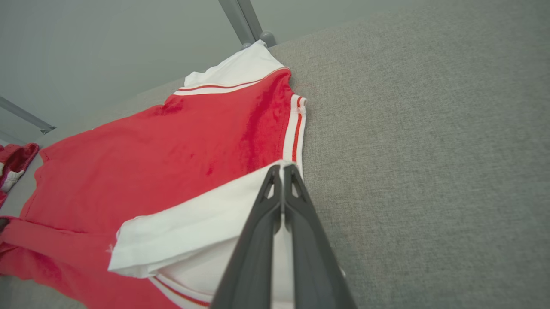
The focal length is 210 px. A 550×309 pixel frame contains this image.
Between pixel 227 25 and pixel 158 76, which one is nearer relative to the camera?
pixel 227 25

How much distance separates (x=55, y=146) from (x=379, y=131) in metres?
0.448

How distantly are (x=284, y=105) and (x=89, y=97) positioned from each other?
879 millimetres

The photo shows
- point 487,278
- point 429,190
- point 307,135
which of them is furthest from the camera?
point 307,135

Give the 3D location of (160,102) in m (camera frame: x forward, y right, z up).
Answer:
(0.313, -0.172, 0.077)

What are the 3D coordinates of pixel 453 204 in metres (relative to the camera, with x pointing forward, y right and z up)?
(0.121, 0.105, -0.029)

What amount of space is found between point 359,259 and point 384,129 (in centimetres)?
9.4

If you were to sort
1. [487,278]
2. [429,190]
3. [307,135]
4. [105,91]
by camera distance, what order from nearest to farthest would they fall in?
[487,278] → [429,190] → [307,135] → [105,91]

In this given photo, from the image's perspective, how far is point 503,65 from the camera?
157mm

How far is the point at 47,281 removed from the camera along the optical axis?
0.633 ft

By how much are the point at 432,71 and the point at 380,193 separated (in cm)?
12.2

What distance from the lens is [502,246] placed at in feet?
0.342

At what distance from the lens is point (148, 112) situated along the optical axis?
0.284 m

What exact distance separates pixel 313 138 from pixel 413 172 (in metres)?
0.074

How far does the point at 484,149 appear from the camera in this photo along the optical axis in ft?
0.426

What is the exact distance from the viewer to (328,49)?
0.240 metres

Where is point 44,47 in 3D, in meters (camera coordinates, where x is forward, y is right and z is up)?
(0.570, -0.672, 0.310)

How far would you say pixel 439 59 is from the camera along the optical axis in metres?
0.179

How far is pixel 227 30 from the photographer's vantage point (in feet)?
1.811

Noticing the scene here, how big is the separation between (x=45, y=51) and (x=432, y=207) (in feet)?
3.136

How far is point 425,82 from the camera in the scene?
17.0cm

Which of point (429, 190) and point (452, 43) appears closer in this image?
point (429, 190)

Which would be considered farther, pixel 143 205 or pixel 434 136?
pixel 143 205
